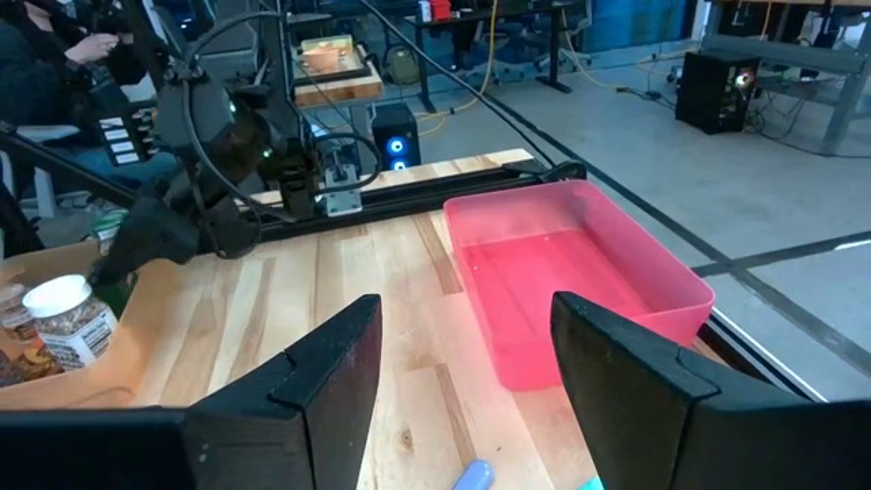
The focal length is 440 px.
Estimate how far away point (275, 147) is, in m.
0.483
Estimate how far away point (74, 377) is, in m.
0.366
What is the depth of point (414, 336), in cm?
45.8
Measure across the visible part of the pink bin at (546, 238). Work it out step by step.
True span ≈ 20.4 cm
Edges: (471, 301), (661, 245)
Span in pixels = √((661 − 471)² + (301 − 245)²) = 198 px
